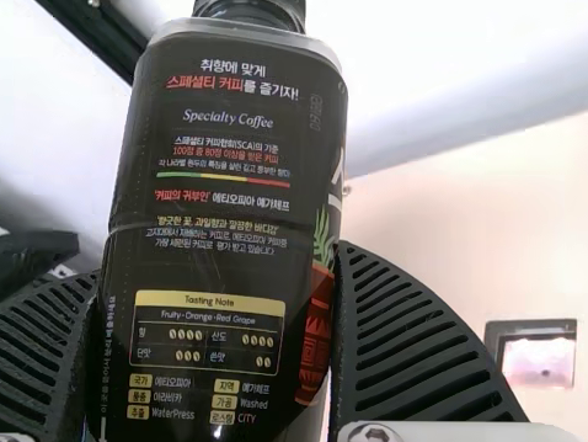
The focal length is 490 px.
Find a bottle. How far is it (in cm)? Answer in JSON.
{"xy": [209, 331], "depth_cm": 9.7}
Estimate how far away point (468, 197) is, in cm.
45.7
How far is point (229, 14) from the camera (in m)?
0.126
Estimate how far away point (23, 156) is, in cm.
94.3
